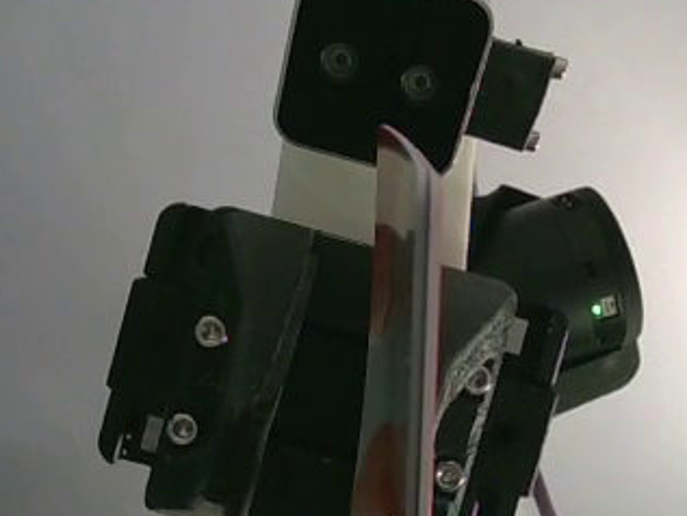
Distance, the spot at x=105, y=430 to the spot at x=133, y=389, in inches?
about 0.5 inches
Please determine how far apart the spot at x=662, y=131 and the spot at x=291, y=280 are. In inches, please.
about 20.2 inches
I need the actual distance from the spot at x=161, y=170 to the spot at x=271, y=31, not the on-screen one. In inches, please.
about 4.8 inches
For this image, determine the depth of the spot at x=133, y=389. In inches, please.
about 8.0 inches
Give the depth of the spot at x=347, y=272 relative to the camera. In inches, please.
about 7.4 inches
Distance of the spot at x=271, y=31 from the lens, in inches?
about 22.5 inches
